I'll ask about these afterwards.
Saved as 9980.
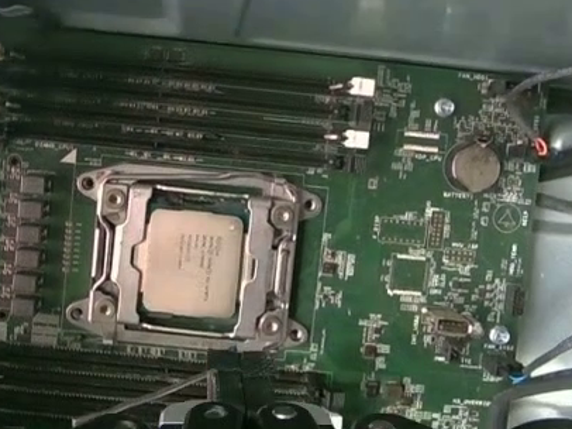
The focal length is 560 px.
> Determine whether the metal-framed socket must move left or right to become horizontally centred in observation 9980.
Right.
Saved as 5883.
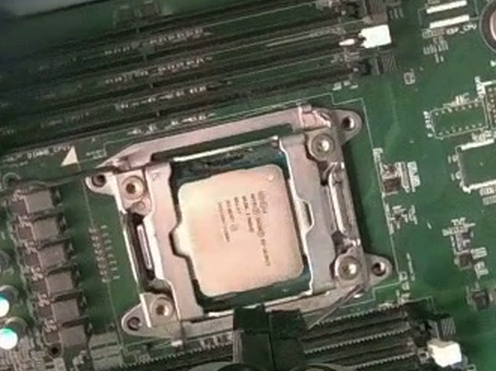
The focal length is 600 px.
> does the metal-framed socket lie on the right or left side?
Right.
